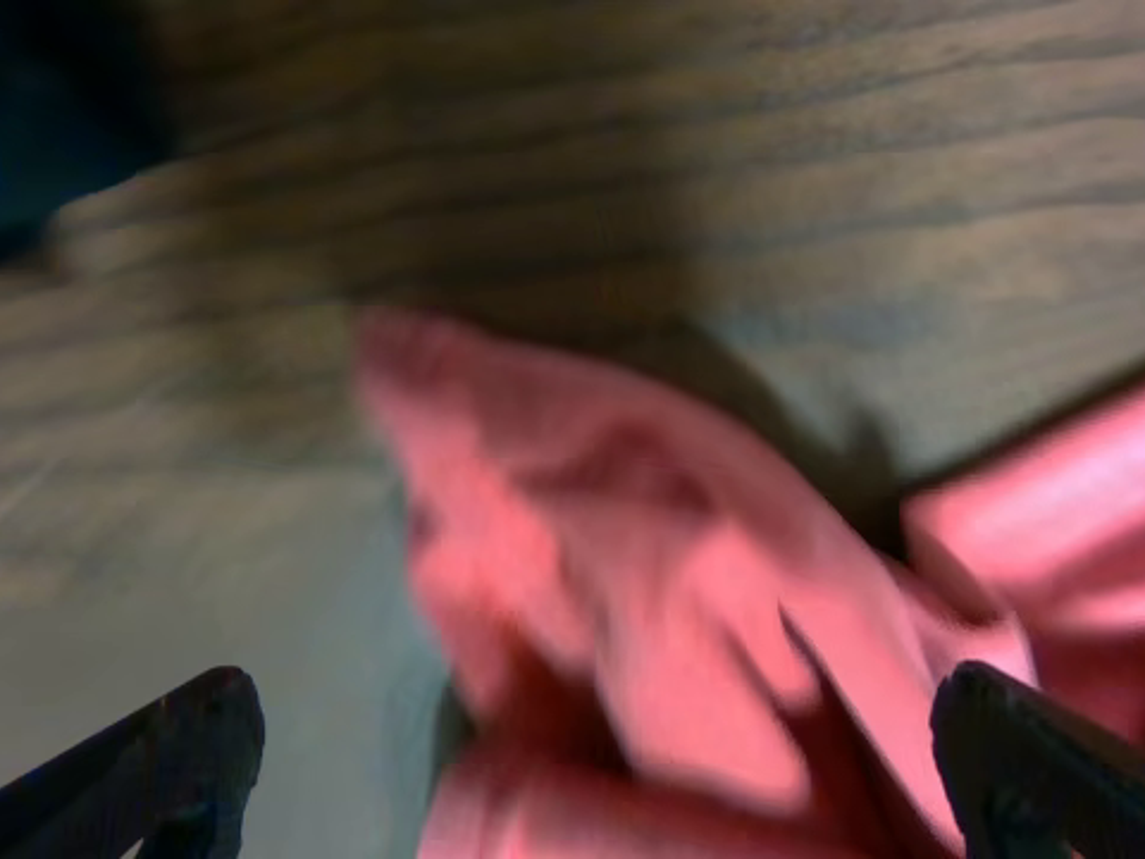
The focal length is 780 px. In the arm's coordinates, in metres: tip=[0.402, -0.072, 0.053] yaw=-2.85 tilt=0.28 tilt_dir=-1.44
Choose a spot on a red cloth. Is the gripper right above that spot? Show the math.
Red cloth: at (1136, 559)
Going straight down, the gripper lands at: (583, 574)
Offset right in the image ≈ 0.114 m
Offset up in the image ≈ -0.003 m
Image right, in the arm's axes = (cos(yaw), sin(yaw)) = (cos(-2.85), sin(-2.85)) = (-0.958, -0.287)
Image up, in the arm's axes = (-sin(yaw), cos(yaw)) = (0.287, -0.958)
Move = offset right × image right + offset up × image up = 0.114 × (-0.958, -0.287) + (-0.003) × (0.287, -0.958) = (-0.110, -0.030) m
Goal = tip + move = (0.402, -0.072) + (-0.110, -0.030) = (0.292, -0.102) m
Distance to move = √((-0.110)² + (-0.030)²) = 0.114 m
Lined up (within 0.02 m)? 0.114 ≥ 0.02, so no
